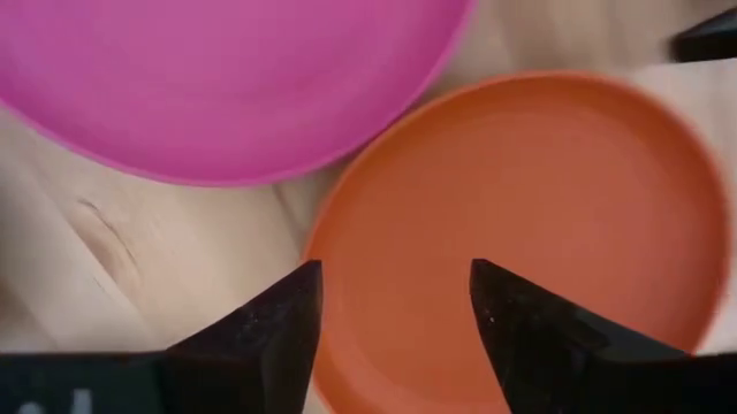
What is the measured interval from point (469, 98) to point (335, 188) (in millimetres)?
63

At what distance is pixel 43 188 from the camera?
15.4 cm

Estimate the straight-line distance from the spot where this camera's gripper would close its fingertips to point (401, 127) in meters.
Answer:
0.06

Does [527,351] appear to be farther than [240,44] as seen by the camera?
No

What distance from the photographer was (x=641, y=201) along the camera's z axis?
0.589 feet

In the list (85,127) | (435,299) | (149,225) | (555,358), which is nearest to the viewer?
(555,358)

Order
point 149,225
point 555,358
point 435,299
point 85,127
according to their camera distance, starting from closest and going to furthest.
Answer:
point 555,358, point 85,127, point 149,225, point 435,299

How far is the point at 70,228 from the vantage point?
0.527 ft

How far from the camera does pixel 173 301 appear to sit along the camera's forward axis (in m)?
0.18

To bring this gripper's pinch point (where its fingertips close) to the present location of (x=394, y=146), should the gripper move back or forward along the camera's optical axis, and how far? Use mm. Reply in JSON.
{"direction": "forward", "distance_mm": 44}

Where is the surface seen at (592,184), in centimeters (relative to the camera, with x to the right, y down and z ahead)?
(10.7, -1.2, 17.8)

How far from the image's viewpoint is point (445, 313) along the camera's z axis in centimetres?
19.3

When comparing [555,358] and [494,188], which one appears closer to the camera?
[555,358]

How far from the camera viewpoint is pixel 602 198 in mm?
181

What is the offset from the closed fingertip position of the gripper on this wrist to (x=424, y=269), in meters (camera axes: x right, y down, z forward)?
(0.017, 0.011, 0.074)

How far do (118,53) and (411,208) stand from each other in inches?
5.23

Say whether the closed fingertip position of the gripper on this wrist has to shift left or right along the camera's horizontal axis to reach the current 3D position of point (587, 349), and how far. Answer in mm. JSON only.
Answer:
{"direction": "right", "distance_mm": 25}

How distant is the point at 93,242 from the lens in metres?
0.16

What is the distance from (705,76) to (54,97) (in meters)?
0.27

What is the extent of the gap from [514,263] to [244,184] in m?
0.14

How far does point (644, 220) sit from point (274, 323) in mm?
192

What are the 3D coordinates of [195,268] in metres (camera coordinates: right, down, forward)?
(-0.080, 0.028, 0.173)

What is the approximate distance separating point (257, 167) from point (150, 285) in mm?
86

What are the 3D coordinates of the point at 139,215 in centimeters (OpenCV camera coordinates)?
(-9.9, 0.3, 16.3)

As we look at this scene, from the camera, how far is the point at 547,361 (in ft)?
0.23

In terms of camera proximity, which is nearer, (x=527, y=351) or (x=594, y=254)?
(x=527, y=351)

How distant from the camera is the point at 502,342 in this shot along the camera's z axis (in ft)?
0.29
